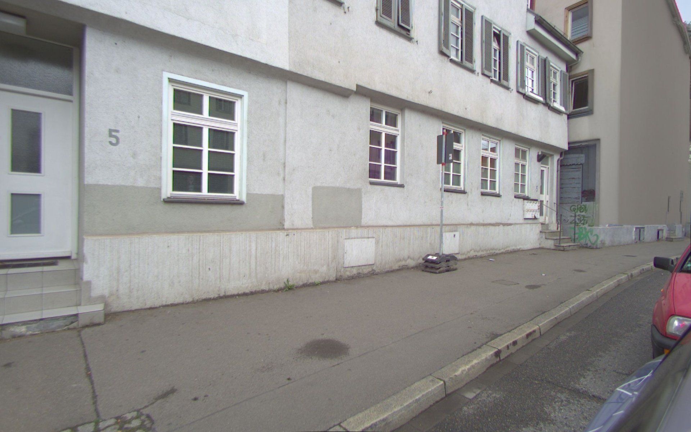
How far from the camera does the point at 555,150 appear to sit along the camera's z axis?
1332 centimetres

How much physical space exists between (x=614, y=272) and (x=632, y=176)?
8807mm

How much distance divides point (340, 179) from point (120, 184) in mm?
3599

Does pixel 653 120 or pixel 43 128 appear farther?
pixel 653 120

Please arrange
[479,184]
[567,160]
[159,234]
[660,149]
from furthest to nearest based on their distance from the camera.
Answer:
[660,149], [567,160], [479,184], [159,234]

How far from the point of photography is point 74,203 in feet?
15.9

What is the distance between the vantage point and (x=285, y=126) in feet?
19.9

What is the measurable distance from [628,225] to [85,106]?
17.4 meters

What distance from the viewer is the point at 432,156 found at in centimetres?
865

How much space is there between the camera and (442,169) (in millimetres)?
8813

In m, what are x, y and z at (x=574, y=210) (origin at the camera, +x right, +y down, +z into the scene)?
(9.20, -0.06, 14.04)

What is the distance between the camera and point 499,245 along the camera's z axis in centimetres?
1062

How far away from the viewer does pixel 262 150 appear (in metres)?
5.81

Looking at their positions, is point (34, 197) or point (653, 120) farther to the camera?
point (653, 120)

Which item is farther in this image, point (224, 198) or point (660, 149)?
point (660, 149)

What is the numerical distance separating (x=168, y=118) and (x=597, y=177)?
47.8ft

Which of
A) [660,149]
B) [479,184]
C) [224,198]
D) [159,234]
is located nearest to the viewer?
[159,234]

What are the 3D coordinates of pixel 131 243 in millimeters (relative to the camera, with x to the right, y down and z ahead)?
(-2626, 387, 4484)

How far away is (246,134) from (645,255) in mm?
12267

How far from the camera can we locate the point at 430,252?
8436 millimetres

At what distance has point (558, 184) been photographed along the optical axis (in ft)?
44.4

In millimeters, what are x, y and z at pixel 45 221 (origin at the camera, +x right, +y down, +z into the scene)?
(-3973, 131, 4810)

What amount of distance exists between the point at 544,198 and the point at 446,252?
762cm
